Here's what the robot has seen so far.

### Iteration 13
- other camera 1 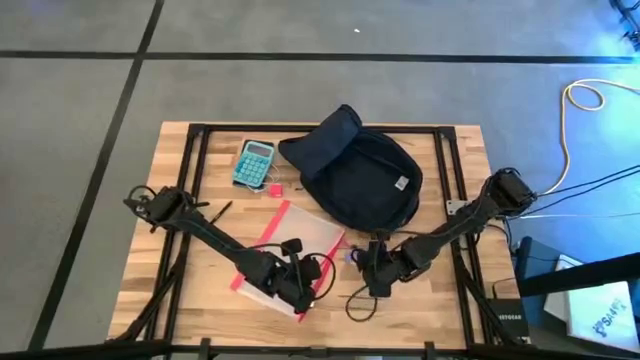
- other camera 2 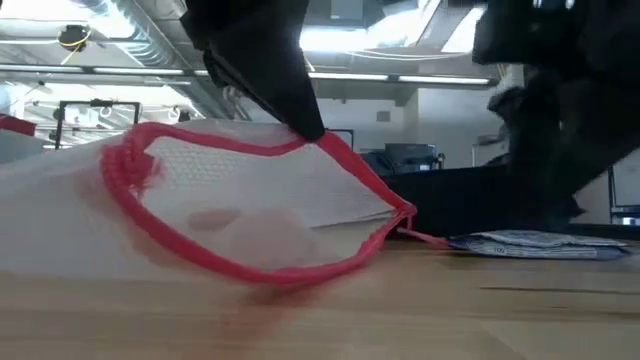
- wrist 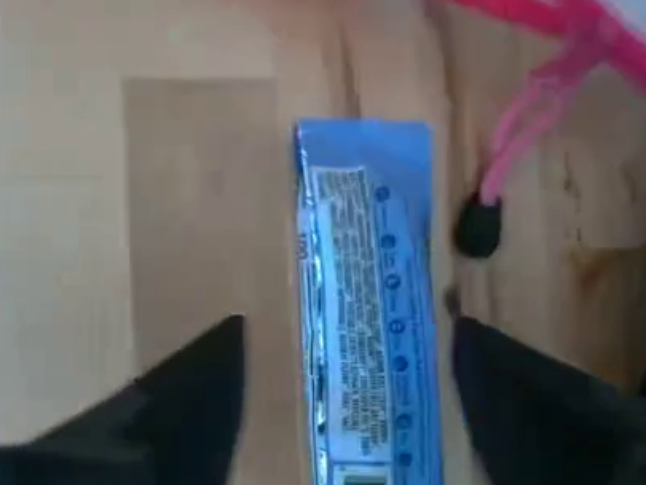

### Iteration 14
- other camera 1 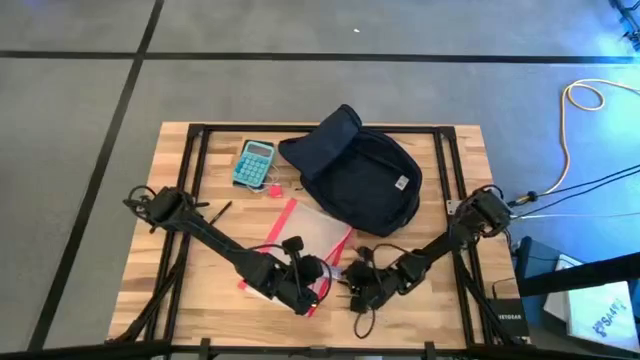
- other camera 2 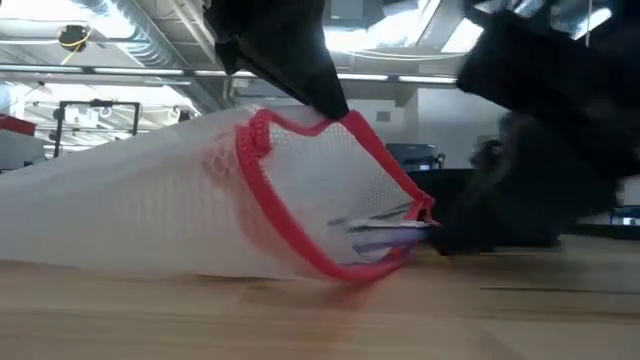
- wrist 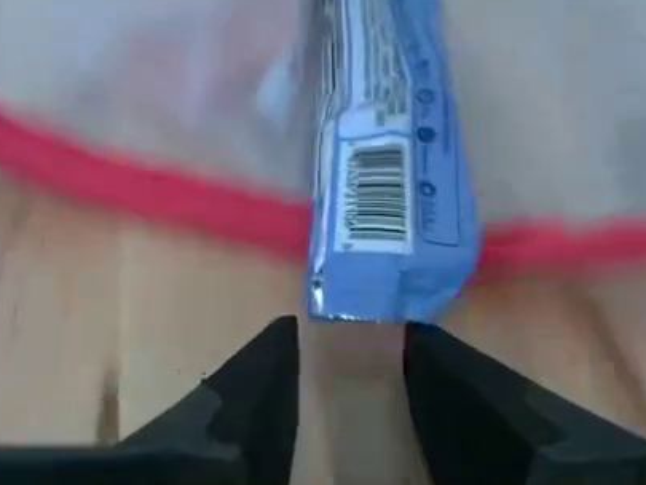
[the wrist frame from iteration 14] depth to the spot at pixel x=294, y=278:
125 millimetres
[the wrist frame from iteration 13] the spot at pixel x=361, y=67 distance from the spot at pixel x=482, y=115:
39 millimetres
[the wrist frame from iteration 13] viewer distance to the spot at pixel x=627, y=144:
166 millimetres
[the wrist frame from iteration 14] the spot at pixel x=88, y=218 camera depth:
133 millimetres
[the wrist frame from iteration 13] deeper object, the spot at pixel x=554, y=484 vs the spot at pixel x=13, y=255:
the spot at pixel x=13, y=255
